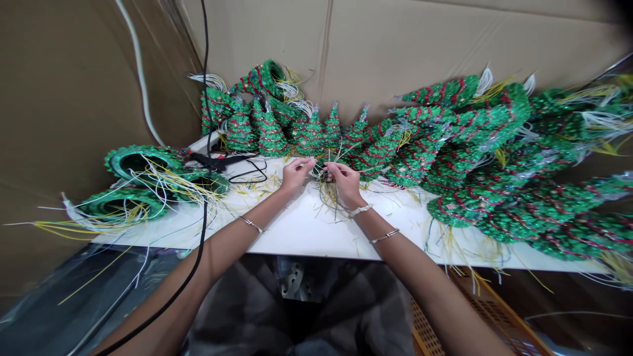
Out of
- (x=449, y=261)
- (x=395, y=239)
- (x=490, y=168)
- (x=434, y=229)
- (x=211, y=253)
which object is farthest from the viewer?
(x=490, y=168)

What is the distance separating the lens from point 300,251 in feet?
0.97

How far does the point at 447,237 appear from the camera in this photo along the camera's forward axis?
1.124ft

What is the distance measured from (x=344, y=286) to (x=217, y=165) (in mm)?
604

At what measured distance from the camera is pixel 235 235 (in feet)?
0.84

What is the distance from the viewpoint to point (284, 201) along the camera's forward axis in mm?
331

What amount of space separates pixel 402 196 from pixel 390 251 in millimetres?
223

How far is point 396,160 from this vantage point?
0.54 meters

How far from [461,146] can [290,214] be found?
552 mm

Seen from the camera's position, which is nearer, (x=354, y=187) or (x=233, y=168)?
(x=354, y=187)

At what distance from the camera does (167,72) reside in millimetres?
353

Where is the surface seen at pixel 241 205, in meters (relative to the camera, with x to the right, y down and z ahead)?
(-0.169, 0.080, 0.359)

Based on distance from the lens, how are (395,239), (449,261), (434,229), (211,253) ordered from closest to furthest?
(211,253)
(395,239)
(449,261)
(434,229)

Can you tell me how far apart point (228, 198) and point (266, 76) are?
411mm

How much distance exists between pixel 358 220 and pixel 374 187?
16.9 cm

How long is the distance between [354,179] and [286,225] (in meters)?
0.20

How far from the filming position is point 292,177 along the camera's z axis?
13.59 inches

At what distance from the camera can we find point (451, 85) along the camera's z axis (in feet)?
1.38

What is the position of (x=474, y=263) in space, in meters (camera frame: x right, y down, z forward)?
(0.310, 0.216, 0.300)

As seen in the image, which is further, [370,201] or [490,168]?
[490,168]

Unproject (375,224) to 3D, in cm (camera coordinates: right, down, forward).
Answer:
(11.7, 11.8, 30.0)

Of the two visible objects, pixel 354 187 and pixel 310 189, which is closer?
pixel 354 187

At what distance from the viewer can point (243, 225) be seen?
10.63 inches
